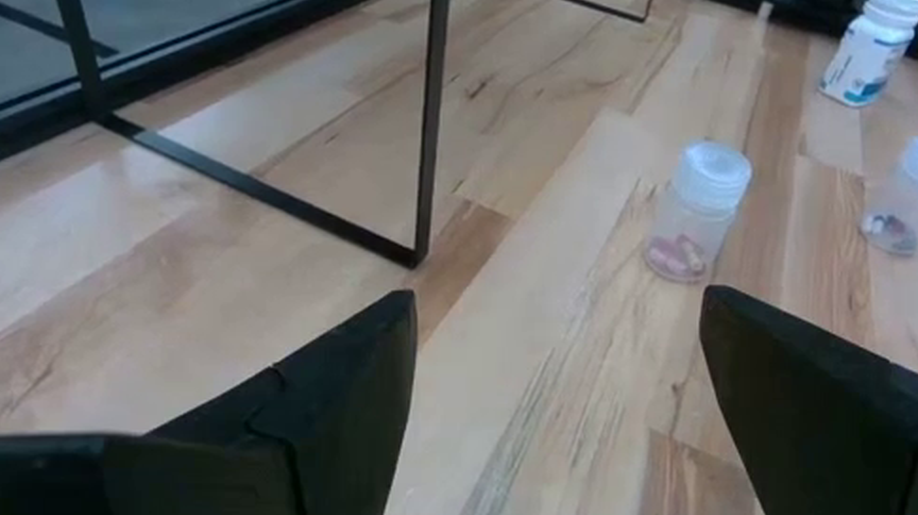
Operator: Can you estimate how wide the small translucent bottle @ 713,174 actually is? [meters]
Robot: 0.034 meters wide.
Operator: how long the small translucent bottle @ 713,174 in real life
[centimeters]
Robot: I'd guess 6.8 centimeters.
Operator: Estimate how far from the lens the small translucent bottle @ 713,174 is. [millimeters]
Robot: Estimated at 267 millimeters.
